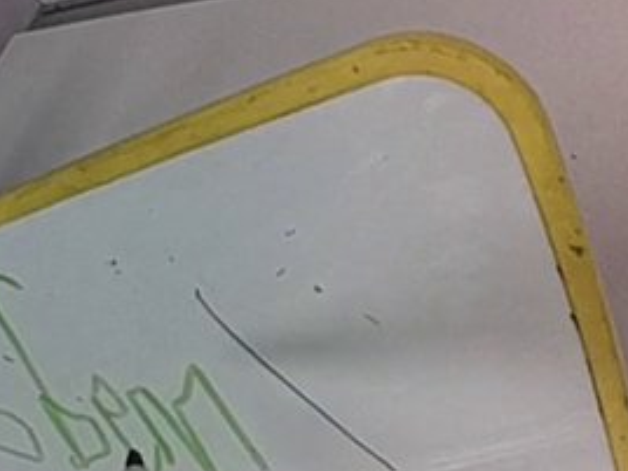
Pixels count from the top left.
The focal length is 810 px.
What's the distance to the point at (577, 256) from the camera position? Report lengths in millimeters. 134 mm.
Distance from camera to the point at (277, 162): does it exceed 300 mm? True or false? False.
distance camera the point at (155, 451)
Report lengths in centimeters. 19.0 cm.
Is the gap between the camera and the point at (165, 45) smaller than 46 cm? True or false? False.
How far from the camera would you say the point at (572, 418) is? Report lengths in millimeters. 150 mm.
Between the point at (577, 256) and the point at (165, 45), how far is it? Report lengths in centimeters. 50.0 cm.
